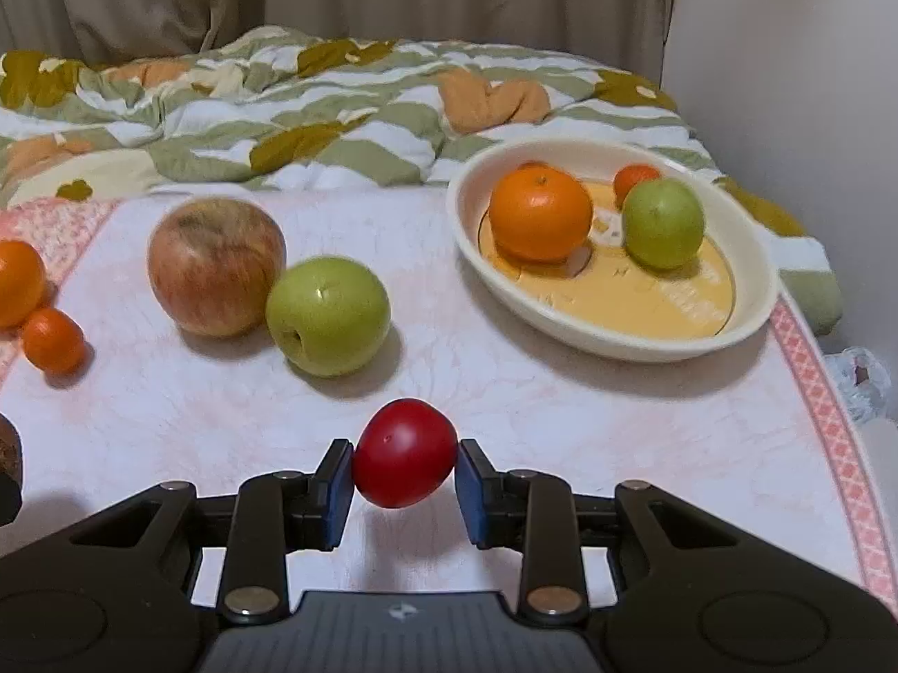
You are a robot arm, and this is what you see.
The estimated width of the red cherry tomato at (407, 445) is 0.025 m.
To grasp the small orange at (541, 211), the gripper must open about 0.056 m.
A straight line from the green apple at (326, 308) to the red cherry tomato at (407, 445) would be 0.094 m long.
